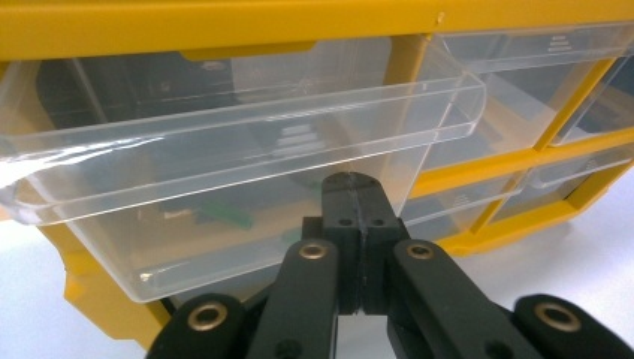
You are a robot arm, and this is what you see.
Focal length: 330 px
When you look at this photo, can you tell me which of the two, the point at (45, 51) or the point at (305, 177), is positioned farther away from the camera that took it?
the point at (305, 177)
